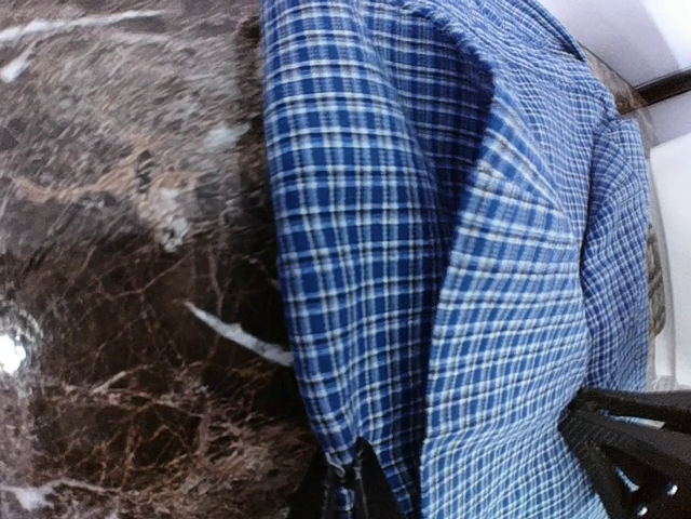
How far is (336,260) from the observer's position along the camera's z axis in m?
0.088

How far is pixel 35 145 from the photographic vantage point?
6.8 cm

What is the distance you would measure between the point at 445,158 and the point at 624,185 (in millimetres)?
145

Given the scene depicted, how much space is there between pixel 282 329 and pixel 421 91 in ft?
0.290

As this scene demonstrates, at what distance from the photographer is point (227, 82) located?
95 millimetres

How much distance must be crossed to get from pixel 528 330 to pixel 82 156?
14.2 centimetres

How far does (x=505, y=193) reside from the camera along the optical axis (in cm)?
9.9

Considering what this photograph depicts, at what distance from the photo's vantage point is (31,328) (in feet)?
0.213

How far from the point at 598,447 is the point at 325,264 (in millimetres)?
158

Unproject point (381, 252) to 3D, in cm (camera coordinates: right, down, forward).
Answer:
(1.2, -0.2, 9.4)

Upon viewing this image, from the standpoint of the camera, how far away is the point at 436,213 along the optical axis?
102mm

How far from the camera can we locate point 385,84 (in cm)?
9.7

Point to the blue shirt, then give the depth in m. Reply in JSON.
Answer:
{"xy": [454, 270], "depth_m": 0.095}

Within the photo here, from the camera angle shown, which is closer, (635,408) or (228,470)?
(228,470)

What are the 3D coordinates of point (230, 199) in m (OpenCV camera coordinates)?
(-0.027, -0.016, 0.093)

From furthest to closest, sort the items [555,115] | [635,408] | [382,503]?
[555,115] > [635,408] > [382,503]

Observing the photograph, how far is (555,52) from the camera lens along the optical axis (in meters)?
0.177

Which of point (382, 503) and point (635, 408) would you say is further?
point (635, 408)
